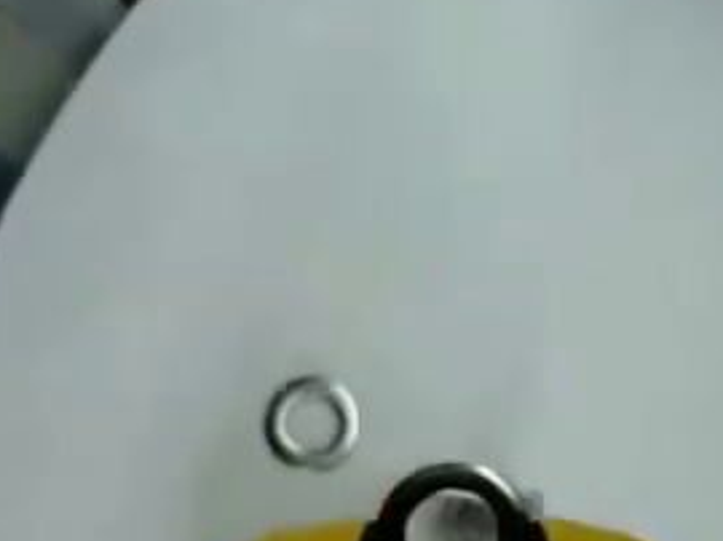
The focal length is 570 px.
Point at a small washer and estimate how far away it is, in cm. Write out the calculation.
Position in the image: (311, 389)
Edges: (266, 423), (357, 423)
Size in the image = 357 - 266 = 91 px
True size: about 3.5 cm
Depth = focal length * true size / size in the image = 570 * 3.5 / 91 = 21.9 cm
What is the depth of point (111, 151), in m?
0.23
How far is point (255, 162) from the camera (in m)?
0.24
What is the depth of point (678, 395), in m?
0.23
